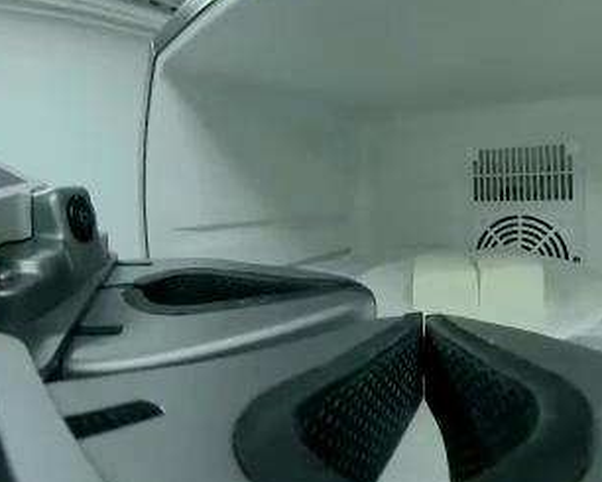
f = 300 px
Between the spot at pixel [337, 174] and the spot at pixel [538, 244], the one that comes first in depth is the spot at pixel [538, 244].
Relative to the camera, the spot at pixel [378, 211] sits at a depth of 18 inches.
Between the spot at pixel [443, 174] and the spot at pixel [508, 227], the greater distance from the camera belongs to the spot at pixel [443, 174].
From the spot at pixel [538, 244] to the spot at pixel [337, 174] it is 12 inches.
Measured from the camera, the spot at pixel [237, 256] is 14 inches away.
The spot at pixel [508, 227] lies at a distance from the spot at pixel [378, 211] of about 8 inches.
